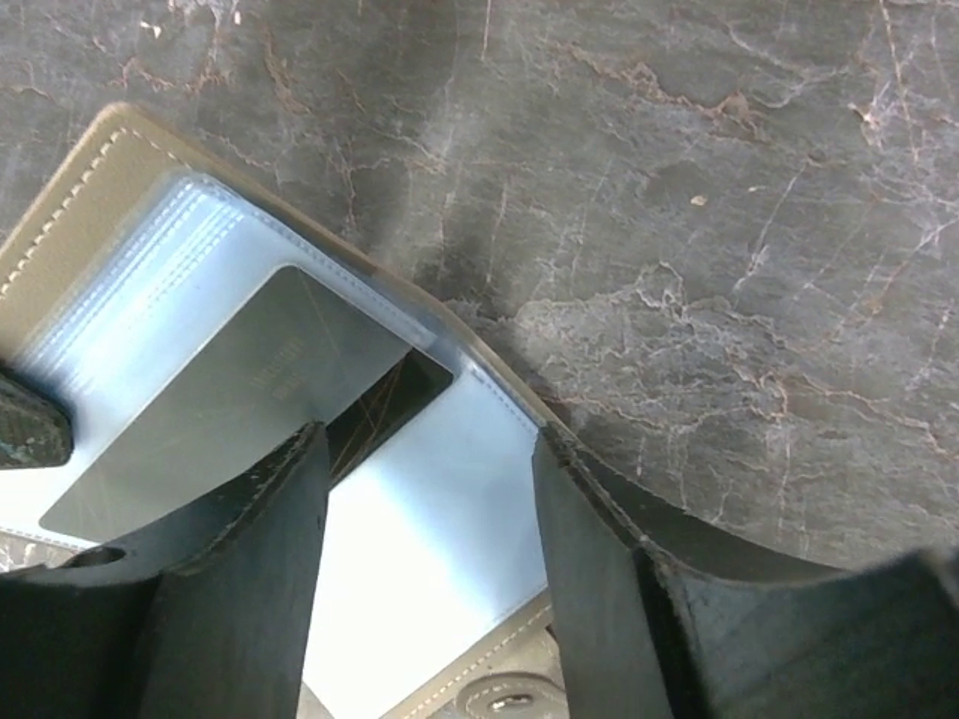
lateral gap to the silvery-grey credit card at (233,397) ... left 4 centimeters
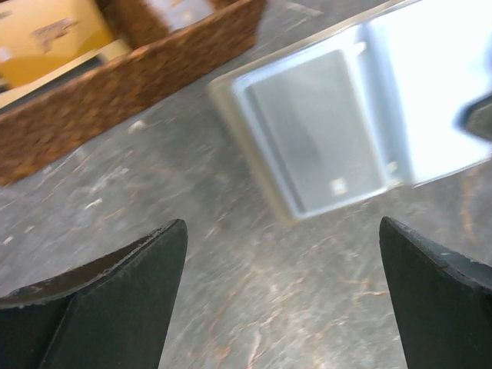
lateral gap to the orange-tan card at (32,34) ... left 18 centimeters
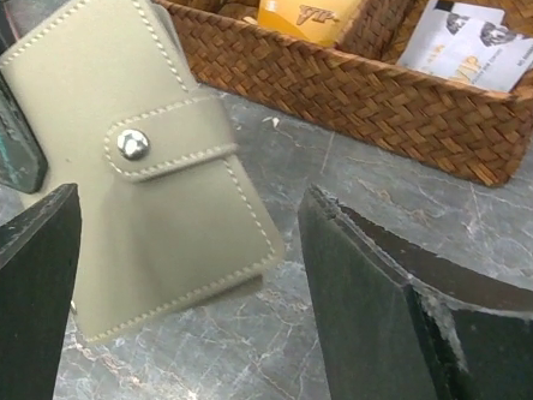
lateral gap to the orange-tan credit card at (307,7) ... right 9 centimeters
